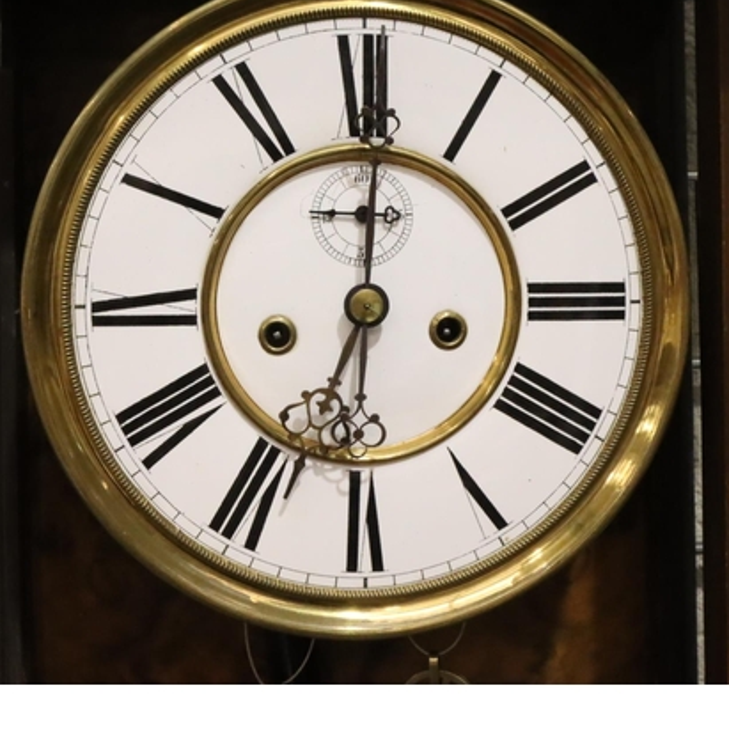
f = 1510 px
**Question:** The white clock dial at (360, 309) is how far from the camera? Report lengths in centimeters.
**Answer:** 44.0 cm.

**Question:** Roughly how far is the roman numeral at (250, 495) from the white clock dial at (360, 309) in the actual scene? Report lengths in centimeters.
**Answer:** 6.3 cm.

**Question:** Distance of the surface at (155, 426) relative to the surface at (517, 304)? Report lengths in centimeters.
**Answer:** 11.2 cm.

**Question:** What's the camera depth reading for the surface at (155, 426)? Report lengths in centimeters.
**Answer:** 44.1 cm.

**Question:** what is distance between the surface at (6, 587) and the surface at (556, 476)
Report lengths in centimeters.
**Answer:** 17.1 cm.

**Question:** Depth reading at the roman numeral at (250, 495)? Report lengths in centimeters.
**Answer:** 44.1 cm.

**Question:** Find the depth of the surface at (517, 304). Report lengths in centimeters.
**Answer:** 44.6 cm.

